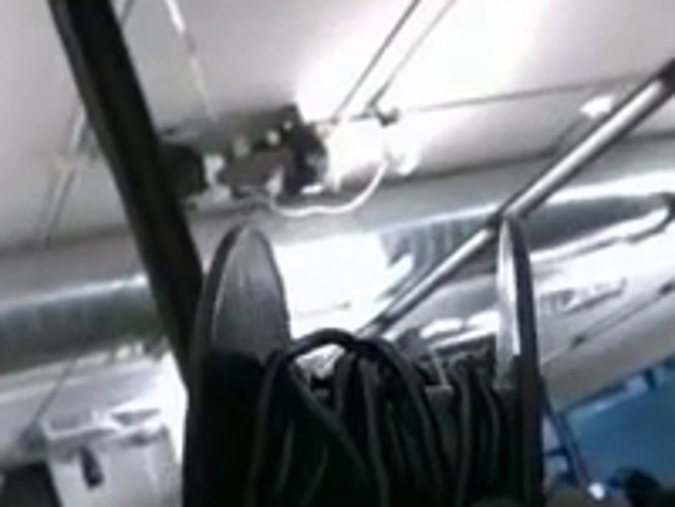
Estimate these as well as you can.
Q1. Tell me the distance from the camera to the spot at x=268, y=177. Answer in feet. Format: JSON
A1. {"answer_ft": 14.1}

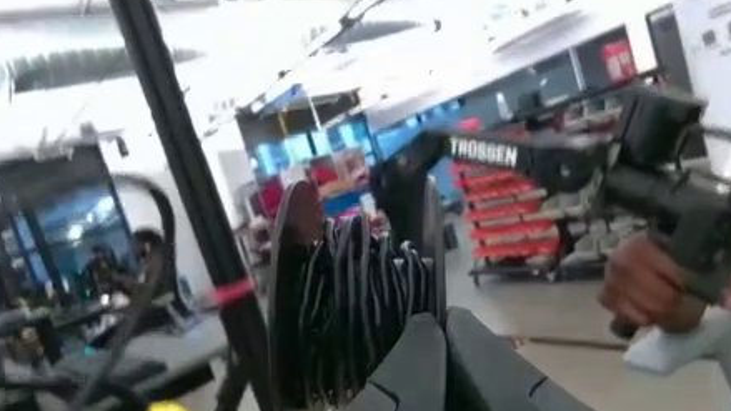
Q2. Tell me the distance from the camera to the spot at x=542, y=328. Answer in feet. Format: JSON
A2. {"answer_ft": 10.4}

